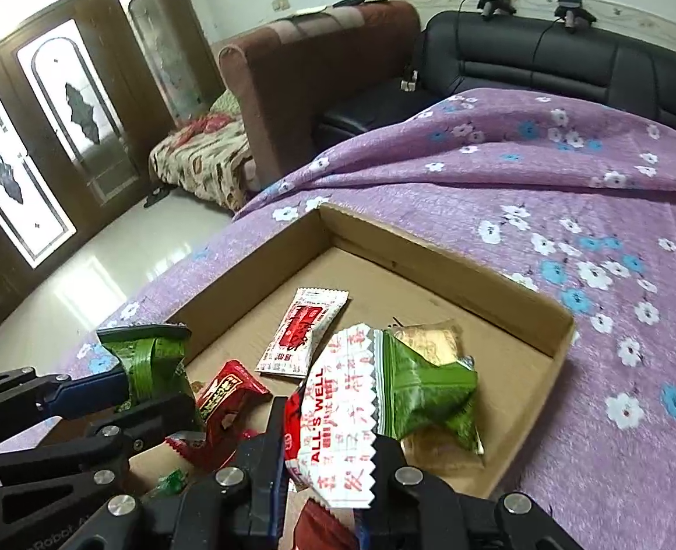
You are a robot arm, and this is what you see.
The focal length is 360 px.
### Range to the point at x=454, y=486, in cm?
It's about 14.1 centimetres away.

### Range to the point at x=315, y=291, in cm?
It's about 24.7 centimetres away.

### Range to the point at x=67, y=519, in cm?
It's about 6.1 centimetres away.

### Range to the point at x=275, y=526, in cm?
It's about 6.2 centimetres away.

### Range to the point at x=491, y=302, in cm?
It's about 19.5 centimetres away.

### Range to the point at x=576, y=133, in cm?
It's about 34.6 centimetres away.

